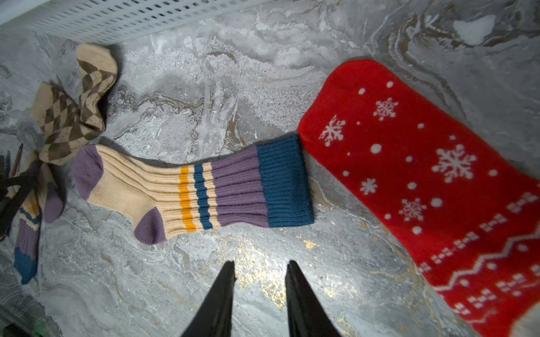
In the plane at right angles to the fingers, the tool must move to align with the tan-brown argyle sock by 27.5 cm left and 1.7 cm up.
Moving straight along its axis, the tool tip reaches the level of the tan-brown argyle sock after 20.1 cm.
